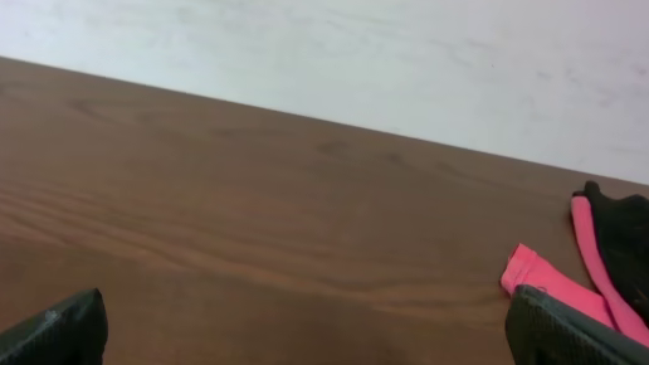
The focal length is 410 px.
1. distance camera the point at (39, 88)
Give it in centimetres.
52.4 cm
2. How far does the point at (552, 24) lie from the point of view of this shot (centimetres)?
52.9 cm
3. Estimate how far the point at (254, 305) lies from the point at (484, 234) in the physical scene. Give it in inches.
10.4 in
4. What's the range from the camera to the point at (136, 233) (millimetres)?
339 mm
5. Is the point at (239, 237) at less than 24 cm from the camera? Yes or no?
no
